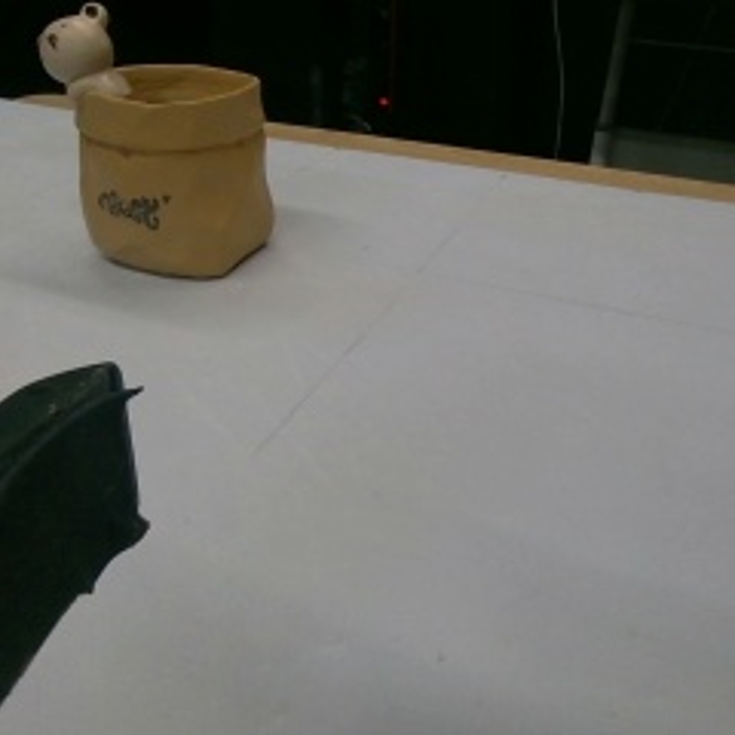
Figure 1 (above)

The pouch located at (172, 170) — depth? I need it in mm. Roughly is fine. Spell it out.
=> Two hundred sixty-eight millimetres
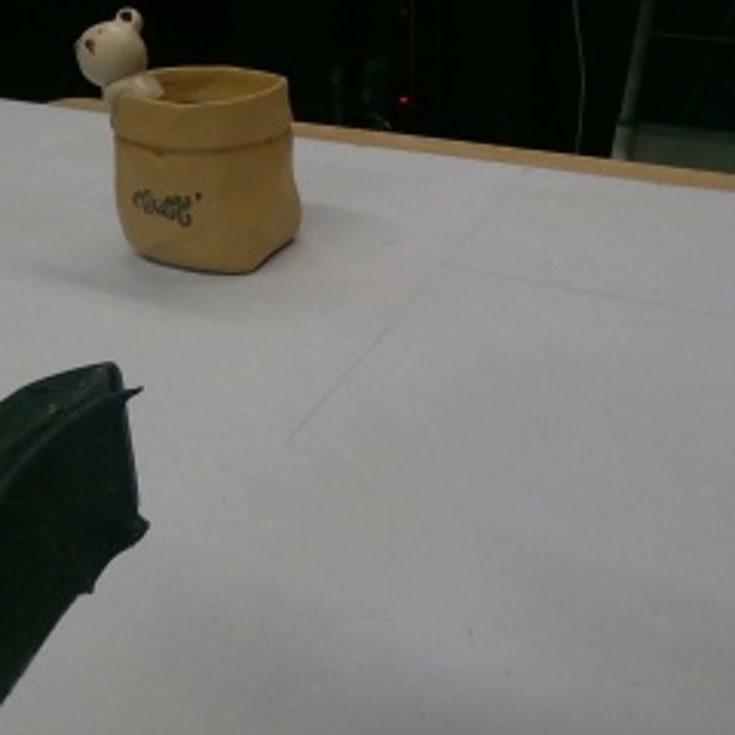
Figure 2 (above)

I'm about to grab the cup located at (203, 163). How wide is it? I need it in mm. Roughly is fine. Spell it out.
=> Seventy-nine millimetres
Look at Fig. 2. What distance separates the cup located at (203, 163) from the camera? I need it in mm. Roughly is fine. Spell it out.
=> Two hundred seventy-six millimetres
